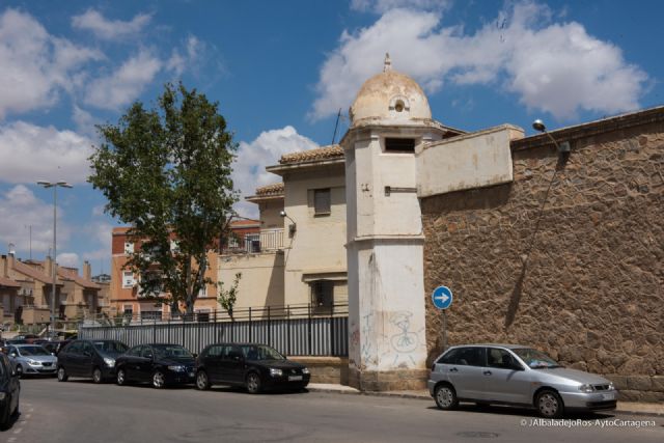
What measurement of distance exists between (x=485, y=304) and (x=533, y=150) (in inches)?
166

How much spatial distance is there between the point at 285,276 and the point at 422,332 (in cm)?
1264

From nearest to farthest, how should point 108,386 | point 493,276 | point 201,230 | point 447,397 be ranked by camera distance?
point 447,397 < point 493,276 < point 108,386 < point 201,230

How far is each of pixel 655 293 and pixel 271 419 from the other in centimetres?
873

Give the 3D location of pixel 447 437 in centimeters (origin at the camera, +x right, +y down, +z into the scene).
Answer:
(184, 343, 1124)

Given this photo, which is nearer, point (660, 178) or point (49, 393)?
point (660, 178)

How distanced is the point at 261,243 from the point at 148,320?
6688mm

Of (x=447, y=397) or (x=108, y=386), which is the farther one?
(x=108, y=386)

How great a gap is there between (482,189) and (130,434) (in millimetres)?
11213

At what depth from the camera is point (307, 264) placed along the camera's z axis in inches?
1233

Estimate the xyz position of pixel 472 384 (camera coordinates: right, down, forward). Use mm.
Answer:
(2938, 3405, 14766)

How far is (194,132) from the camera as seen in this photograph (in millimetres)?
31938

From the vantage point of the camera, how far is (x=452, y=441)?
424 inches

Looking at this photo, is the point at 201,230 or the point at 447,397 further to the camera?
the point at 201,230

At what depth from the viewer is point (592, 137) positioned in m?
16.7

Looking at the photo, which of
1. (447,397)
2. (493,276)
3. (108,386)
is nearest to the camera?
(447,397)

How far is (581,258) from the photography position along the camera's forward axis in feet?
55.1

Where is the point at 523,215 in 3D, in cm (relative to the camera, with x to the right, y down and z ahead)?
(489, -16, 1803)

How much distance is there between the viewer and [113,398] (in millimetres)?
18922

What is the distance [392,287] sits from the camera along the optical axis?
1986cm

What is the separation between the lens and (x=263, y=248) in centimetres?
3509

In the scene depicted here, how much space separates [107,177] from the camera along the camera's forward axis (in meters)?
31.4

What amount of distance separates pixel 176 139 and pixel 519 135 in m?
18.3
